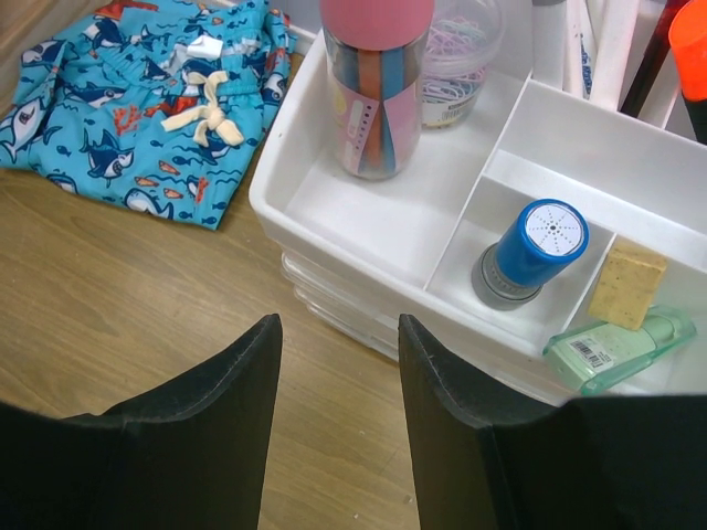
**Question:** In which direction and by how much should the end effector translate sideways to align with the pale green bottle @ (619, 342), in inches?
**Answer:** Just about 4.6 inches to the right.

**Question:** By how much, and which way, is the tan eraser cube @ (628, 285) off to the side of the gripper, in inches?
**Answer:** Close to 4.8 inches to the right.

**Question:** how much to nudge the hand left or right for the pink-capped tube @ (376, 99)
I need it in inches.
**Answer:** 0.6 inches to the right, more or less.

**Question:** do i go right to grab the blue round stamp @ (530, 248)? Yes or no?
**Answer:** Yes

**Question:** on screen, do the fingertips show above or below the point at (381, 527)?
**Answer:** The fingertips appear above the point at (381, 527) in the image.

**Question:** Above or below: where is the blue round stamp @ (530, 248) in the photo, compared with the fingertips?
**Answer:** The blue round stamp @ (530, 248) appears above the fingertips in the photo.

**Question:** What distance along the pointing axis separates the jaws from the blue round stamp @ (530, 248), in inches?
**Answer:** Approx. 1.2 inches.

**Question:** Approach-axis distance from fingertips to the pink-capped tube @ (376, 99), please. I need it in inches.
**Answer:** Approximately 3.6 inches.

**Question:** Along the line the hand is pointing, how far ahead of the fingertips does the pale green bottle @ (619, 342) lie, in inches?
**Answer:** 0.4 inches more.

